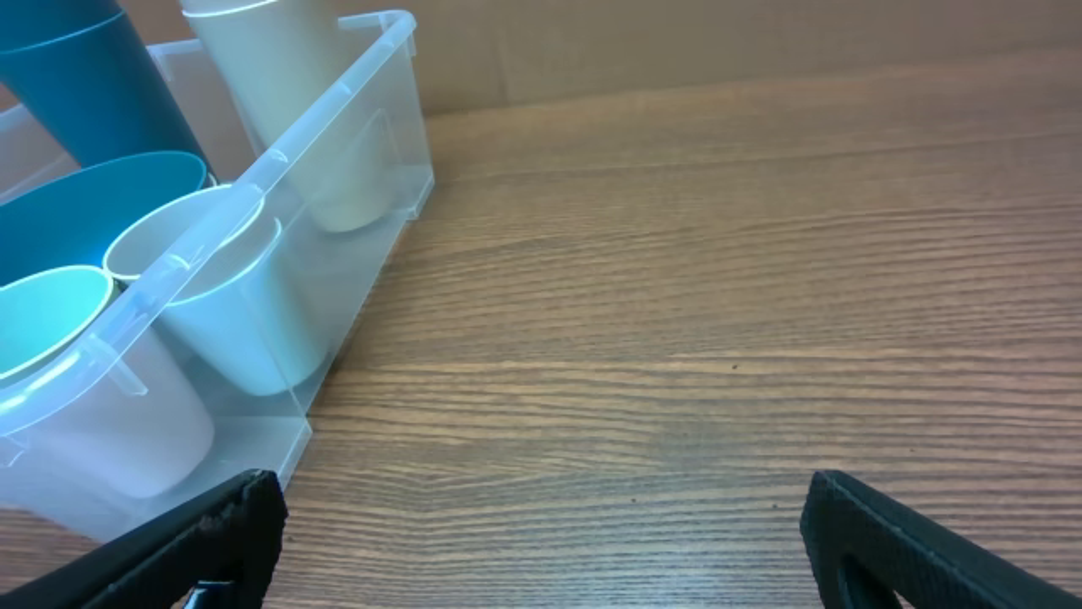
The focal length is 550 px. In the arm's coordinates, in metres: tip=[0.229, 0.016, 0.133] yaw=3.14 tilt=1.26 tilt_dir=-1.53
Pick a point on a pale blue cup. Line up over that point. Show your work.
Pale blue cup: pixel (54, 301)
Spot straight below the gripper: below the picture
Error right in the picture ≈ -0.234 m
Error up in the picture ≈ 0.138 m
Picture right, in the arm's axes = (cos(yaw), sin(yaw)) = (cos(3.14), sin(3.14)) = (-1.000, 0.002)
Picture up, in the arm's axes = (-sin(yaw), cos(yaw)) = (-0.002, -1.000)
Move = error right × picture right + error up × picture up = -0.234 × (-1.000, 0.002) + 0.138 × (-0.002, -1.000) = (0.234, -0.138) m
New position = tip + move = (0.229, 0.016) + (0.234, -0.138) = (0.463, -0.122) m
Length of the move = √(0.234² + (-0.138)²) = 0.272 m
Lined up before moving (within 0.02 m)? 0.272 ≥ 0.02, so no
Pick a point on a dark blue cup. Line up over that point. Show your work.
Dark blue cup: pixel (61, 222)
Spot straight below the gripper: below the picture
Error right in the picture ≈ -0.346 m
Error up in the picture ≈ 0.266 m
Picture right, in the arm's axes = (cos(yaw), sin(yaw)) = (cos(3.14), sin(3.14)) = (-1.000, 0.002)
Picture up, in the arm's axes = (-sin(yaw), cos(yaw)) = (-0.002, -1.000)
Move = error right × picture right + error up × picture up = -0.346 × (-1.000, 0.002) + 0.266 × (-0.002, -1.000) = (0.345, -0.267) m
New position = tip + move = (0.229, 0.016) + (0.345, -0.267) = (0.574, -0.251) m
Length of the move = √(0.345² + (-0.267)²) = 0.436 m
Lined up before moving (within 0.02 m)? 0.436 ≥ 0.02, so no
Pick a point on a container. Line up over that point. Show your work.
Container: pixel (332, 261)
Spot straight below the gripper: below the picture
Error right in the picture ≈ -0.135 m
Error up in the picture ≈ 0.206 m
Picture right, in the arm's axes = (cos(yaw), sin(yaw)) = (cos(3.14), sin(3.14)) = (-1.000, 0.002)
Picture up, in the arm's axes = (-sin(yaw), cos(yaw)) = (-0.002, -1.000)
Move = error right × picture right + error up × picture up = -0.135 × (-1.000, 0.002) + 0.206 × (-0.002, -1.000) = (0.135, -0.206) m
New position = tip + move = (0.229, 0.016) + (0.135, -0.206) = (0.364, -0.190) m
Length of the move = √(0.135² + (-0.206)²) = 0.246 m
Lined up before moving (within 0.02 m)? 0.246 ≥ 0.02, so no
